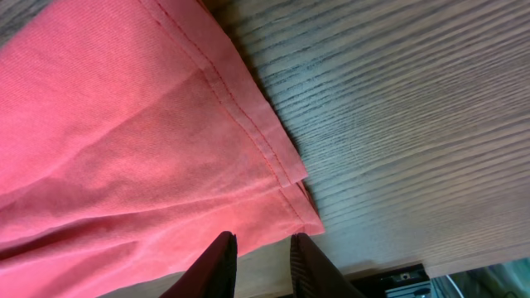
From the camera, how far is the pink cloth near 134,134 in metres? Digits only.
0.140
